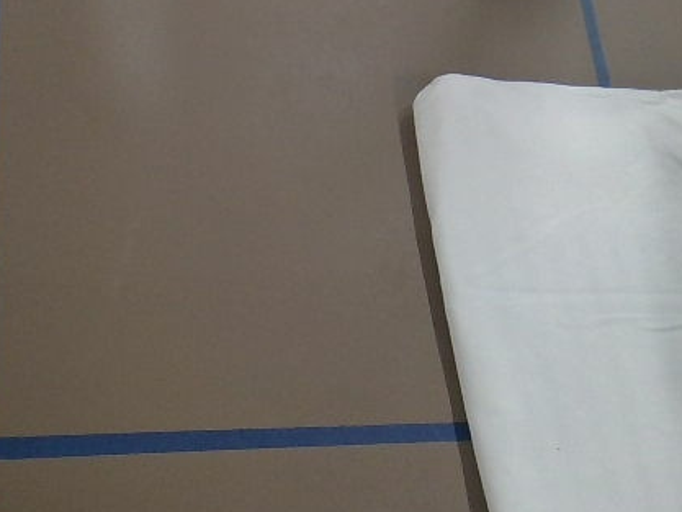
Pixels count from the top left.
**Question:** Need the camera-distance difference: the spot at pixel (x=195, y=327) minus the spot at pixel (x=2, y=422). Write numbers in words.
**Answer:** Five centimetres.

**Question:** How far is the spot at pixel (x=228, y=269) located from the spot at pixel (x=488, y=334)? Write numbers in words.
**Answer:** Fifteen centimetres.

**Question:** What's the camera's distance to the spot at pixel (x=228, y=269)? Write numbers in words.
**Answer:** Forty centimetres.

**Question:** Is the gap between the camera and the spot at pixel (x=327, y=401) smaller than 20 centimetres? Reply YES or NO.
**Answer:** NO.

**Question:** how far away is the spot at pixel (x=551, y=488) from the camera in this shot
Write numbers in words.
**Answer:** Forty-one centimetres.

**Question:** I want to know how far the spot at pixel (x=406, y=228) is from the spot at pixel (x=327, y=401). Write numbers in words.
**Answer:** Twelve centimetres.

